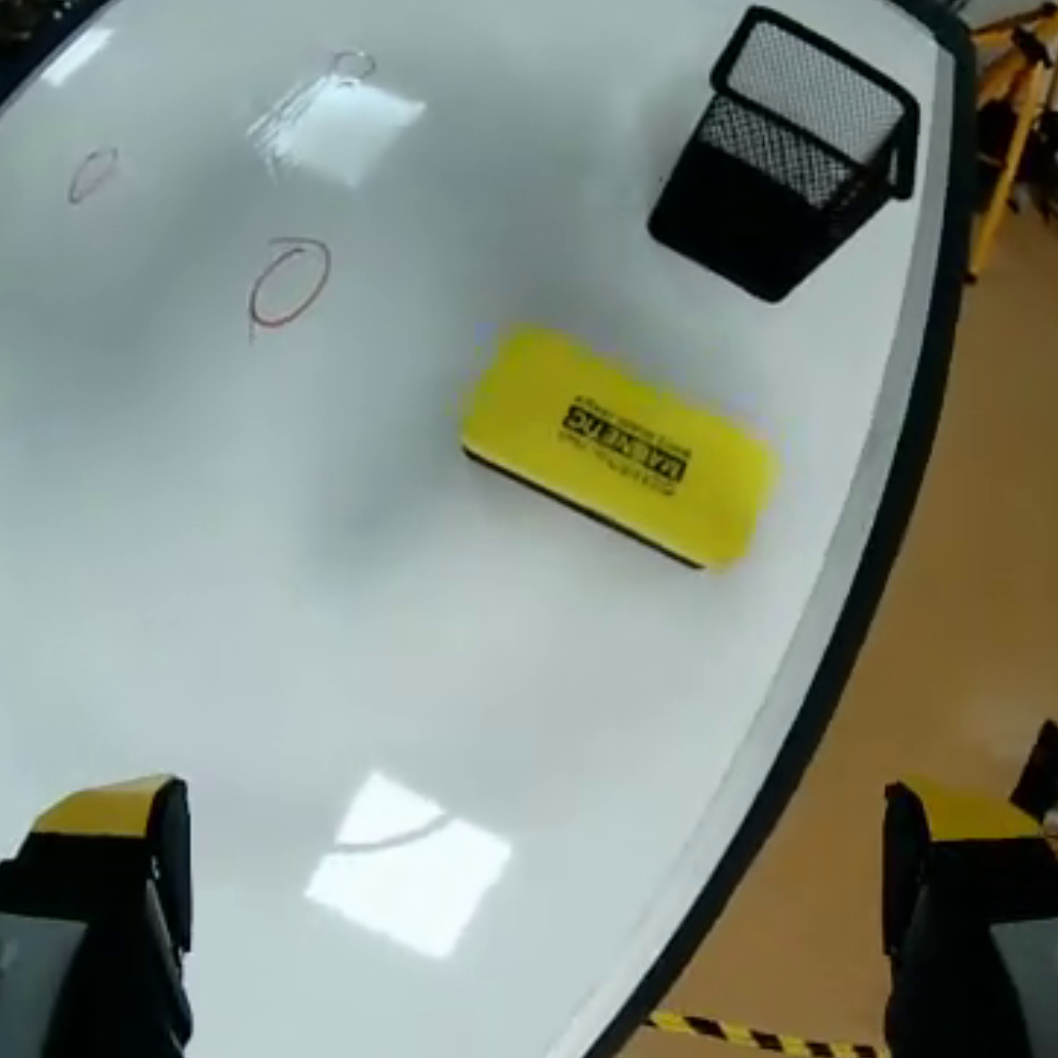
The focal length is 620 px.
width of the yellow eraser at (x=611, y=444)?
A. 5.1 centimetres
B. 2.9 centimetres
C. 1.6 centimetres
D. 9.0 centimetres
A
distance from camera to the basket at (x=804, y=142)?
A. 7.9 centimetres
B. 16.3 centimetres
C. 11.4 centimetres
B
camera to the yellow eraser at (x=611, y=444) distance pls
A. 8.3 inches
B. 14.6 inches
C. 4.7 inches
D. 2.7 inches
A
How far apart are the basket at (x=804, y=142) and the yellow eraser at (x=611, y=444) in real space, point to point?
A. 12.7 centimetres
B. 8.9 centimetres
A
